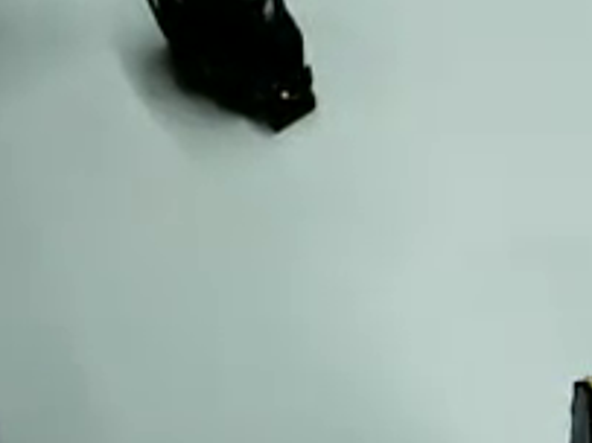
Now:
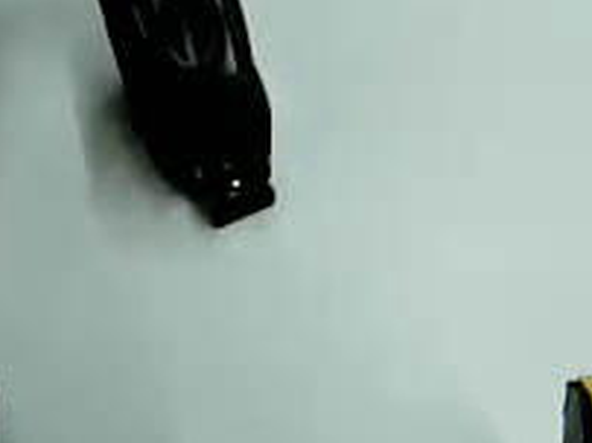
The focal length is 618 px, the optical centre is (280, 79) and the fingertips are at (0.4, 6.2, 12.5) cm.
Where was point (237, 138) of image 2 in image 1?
[286, 58]
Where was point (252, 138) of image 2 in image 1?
[291, 60]
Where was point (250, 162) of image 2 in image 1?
[292, 78]
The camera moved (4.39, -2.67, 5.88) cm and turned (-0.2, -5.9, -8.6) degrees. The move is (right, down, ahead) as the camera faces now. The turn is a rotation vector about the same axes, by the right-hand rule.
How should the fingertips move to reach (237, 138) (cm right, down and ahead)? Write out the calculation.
In image 1: (286, 58)
Lens distortion: small
Without the rotation = (286, 58) rotated by (0.2, 5.9, 8.6) degrees = (353, 62)
Disparity in x = 353 - 237 = 116 px
Pixels from centre = 353 - 280 = 73 px
Depth = (focal length × move right - pixels from centre × move ahead) / disparity = (618 × 4.39 - 73 × 5.88) / 116 = (2713.02 - 429.24) / 116 = 2283.78 / 116 = 19.7 cm
Right of the camera = (x - centre x) × depth / focal length = (237 - 280) × 19.7 / 618 = -1.4 cm
Down from the camera = (y - centre y) × depth / focal length = (138 - 79) × 19.7 / 618 = 1.9 cm
From the fingertips = (right, down, depth) - fingertips = (-1.4, 1.9, 19.7) - (0.4, 6.2, 12.5) = (-1.8, -4.3, 7.2) cm
Between the fingers? no
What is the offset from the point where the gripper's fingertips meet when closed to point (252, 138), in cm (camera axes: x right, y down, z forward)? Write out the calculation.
In image 1: (291, 60)
Lens distortion: small
Without the rotation = (291, 60) rotated by (0.2, 5.9, 8.6) degrees = (358, 64)
Disparity in x = 358 - 252 = 106 px
Pixels from centre = 358 - 280 = 78 px
Depth = (focal length × move right - pixels from centre × move ahead) / disparity = (618 × 4.39 - 78 × 5.88) / 106 = (2713.02 - 458.64) / 106 = 2254.38 / 106 = 21.3 cm
Right of the camera = (x - centre x) × depth / focal length = (252 - 280) × 21.3 / 618 = -1.0 cm
Down from the camera = (y - centre y) × depth / focal length = (138 - 79) × 21.3 / 618 = 2.0 cm
From the fingertips = (right, down, depth) - fingertips = (-1.0, 2.0, 21.3) - (0.4, 6.2, 12.5) = (-1.4, -4.2, 8.8) cm
Between the fingers? no
